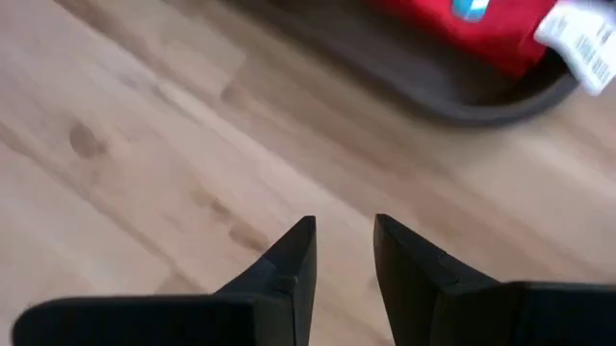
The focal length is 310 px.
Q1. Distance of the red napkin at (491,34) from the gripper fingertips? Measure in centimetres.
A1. 15.3 centimetres

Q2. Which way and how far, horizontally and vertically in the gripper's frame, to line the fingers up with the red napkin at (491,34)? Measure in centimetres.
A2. right 9.3 centimetres, up 6.9 centimetres

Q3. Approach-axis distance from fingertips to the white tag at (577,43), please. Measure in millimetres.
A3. 83 millimetres

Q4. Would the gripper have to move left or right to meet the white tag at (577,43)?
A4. right

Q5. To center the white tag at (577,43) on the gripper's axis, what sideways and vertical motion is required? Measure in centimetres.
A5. right 13.1 centimetres, up 6.3 centimetres

